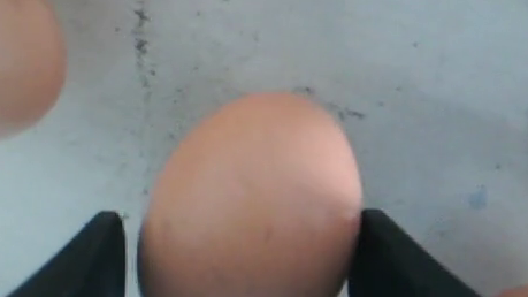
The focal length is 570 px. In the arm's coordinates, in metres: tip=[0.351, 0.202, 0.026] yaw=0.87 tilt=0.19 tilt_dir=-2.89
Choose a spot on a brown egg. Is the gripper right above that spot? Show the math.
Brown egg: at (250, 230)
Spot straight below the gripper: (239, 251)
Offset right in the image ~ 0.004 m
Offset up in the image ~ 0.014 m
Image right, in the arm's axes = (cos(yaw), sin(yaw)) = (cos(0.87), sin(0.87)) = (0.645, 0.764)
Image up, in the arm's axes = (-sin(yaw), cos(yaw)) = (-0.764, 0.645)
Move = offset right * image right + offset up * image up = 0.004 * (0.645, 0.764) + 0.014 * (-0.764, 0.645) = (-0.008, 0.012) m
Goal = tip + move = (0.351, 0.202) + (-0.008, 0.012) = (0.343, 0.214) m
Distance to move = sqrt((-0.008)**2 + 0.012**2) = 0.014 m
Lined up (within 0.02 m)? 0.014 < 0.02, so yes
